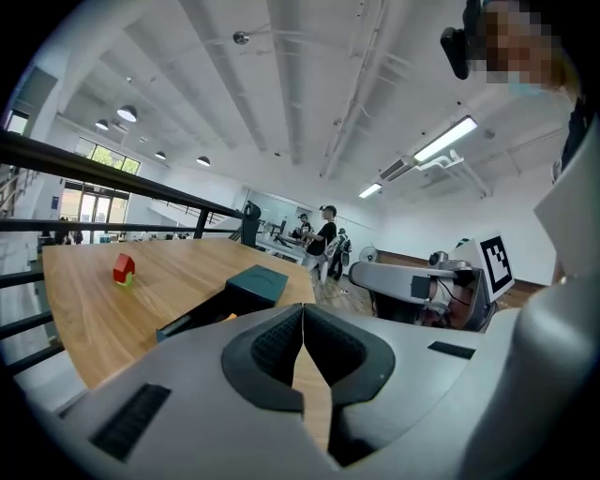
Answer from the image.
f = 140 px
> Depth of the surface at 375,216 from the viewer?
512.1 cm
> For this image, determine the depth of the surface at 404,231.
377.9 cm
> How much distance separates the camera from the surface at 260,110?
293.3 cm
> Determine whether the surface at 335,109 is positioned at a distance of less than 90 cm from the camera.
no
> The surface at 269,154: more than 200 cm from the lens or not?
yes
